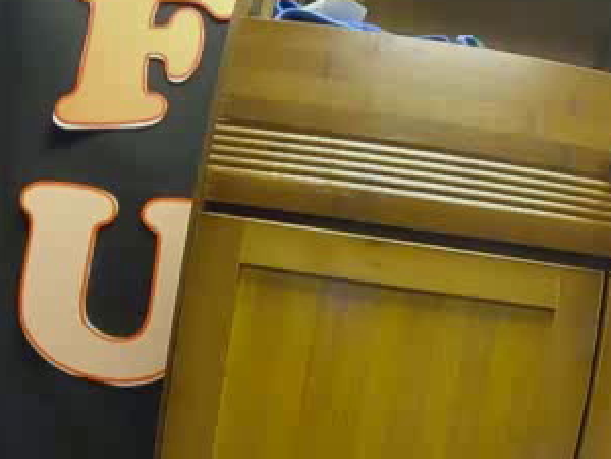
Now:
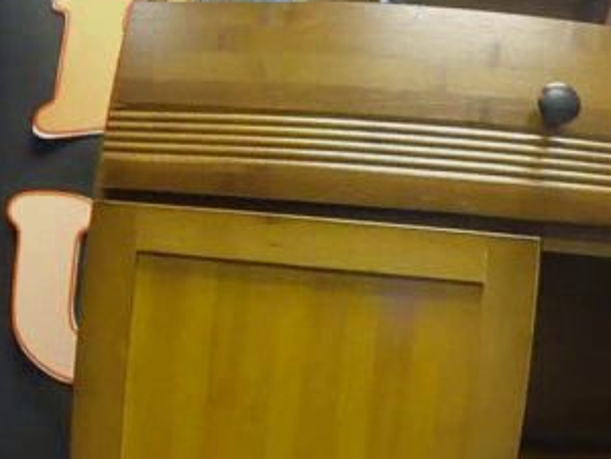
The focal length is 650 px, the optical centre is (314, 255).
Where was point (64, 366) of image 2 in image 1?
[74, 359]
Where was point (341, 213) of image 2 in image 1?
[436, 240]
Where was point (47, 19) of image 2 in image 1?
[72, 7]
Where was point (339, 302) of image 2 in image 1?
[430, 321]
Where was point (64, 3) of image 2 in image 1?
out of view
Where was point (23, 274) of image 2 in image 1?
[34, 264]
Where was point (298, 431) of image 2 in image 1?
[384, 436]
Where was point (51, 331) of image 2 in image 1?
[62, 323]
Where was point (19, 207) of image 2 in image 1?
[33, 196]
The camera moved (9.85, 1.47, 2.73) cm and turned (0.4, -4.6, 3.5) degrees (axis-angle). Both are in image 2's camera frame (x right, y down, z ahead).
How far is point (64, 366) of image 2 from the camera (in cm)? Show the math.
Match in image 1: (74, 359)
Lens distortion: too large to triangulate
Depth by eye: about 93.3 cm
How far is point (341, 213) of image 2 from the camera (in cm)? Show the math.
Match in image 1: (436, 240)
Lens distortion: too large to triangulate
Depth by eye: about 39.4 cm
